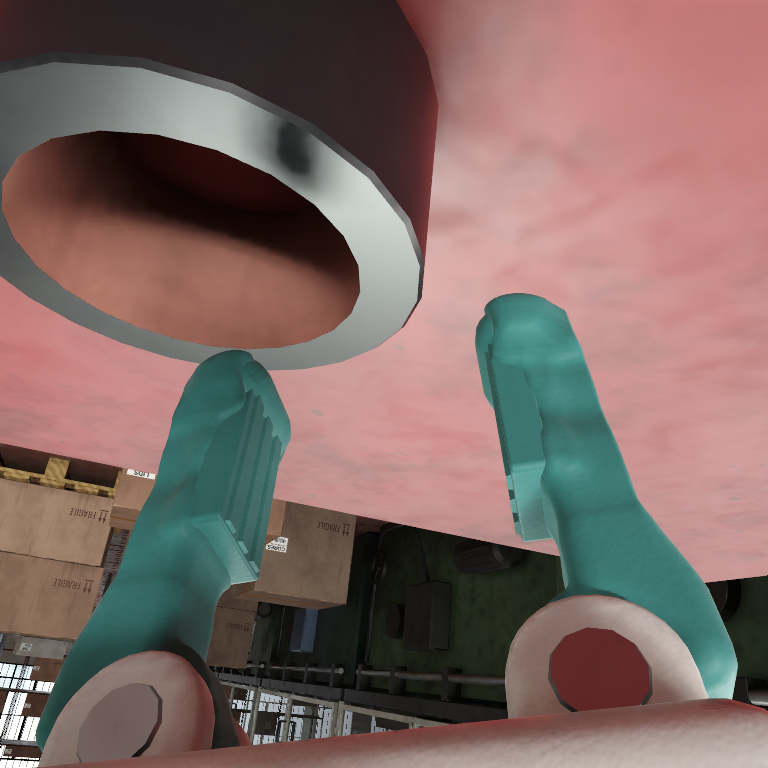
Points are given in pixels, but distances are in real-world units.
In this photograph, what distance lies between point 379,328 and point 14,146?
83mm

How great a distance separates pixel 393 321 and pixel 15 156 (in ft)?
0.27

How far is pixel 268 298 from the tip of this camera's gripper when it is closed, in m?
0.07

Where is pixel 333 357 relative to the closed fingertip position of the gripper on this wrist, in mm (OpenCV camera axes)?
(-13, -6, 52)

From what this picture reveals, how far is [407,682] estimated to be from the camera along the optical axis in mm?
3177

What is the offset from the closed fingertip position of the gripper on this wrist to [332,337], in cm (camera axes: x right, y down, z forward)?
(-1.2, -1.0, 4.2)

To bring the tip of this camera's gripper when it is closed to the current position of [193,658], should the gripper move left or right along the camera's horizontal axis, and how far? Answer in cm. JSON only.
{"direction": "left", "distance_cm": 2.2}

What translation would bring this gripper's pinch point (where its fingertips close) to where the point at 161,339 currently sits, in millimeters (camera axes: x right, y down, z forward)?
(-60, -10, 52)

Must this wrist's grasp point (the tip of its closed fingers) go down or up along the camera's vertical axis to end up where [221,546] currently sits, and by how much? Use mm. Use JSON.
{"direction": "down", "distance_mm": 26}

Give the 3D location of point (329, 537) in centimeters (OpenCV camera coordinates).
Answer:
(-29.6, 83.5, 347.9)

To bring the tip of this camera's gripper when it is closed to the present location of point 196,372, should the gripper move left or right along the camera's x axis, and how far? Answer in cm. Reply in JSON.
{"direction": "left", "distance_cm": 3.3}

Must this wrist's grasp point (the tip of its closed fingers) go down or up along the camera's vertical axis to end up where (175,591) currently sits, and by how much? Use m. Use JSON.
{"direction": "down", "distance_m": 0.029}

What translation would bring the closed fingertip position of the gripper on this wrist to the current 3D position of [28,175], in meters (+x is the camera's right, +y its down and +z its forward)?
(-0.077, -0.044, 0.017)

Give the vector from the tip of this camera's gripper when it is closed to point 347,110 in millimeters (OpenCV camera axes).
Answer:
(-5, -46, -12)

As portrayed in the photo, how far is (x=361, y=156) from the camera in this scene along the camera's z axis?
110 millimetres

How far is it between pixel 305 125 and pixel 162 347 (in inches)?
3.79

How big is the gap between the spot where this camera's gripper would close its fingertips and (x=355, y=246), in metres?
0.03

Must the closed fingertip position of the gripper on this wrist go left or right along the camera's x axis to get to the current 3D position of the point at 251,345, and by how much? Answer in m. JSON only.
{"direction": "left", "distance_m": 0.035}

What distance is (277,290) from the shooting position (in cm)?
18.2

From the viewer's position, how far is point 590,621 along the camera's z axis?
0.07 meters
